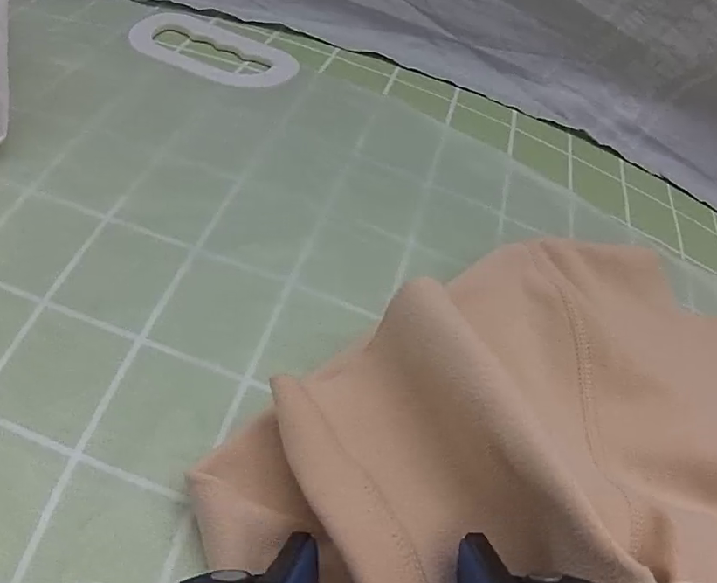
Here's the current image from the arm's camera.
From where the picture was taken, the spot at (x=704, y=426) is about 0.239 m away.
Between the spot at (x=503, y=28) and the spot at (x=27, y=503), the nearer to the camera turns out to be the spot at (x=27, y=503).
Seen from the camera, the spot at (x=19, y=3) lies at a depth of 0.340 m.
Depth comparison of the spot at (x=574, y=43) and the spot at (x=614, y=433): the farther is the spot at (x=574, y=43).
The camera's distance to the spot at (x=681, y=430) comes out to 0.231 m.
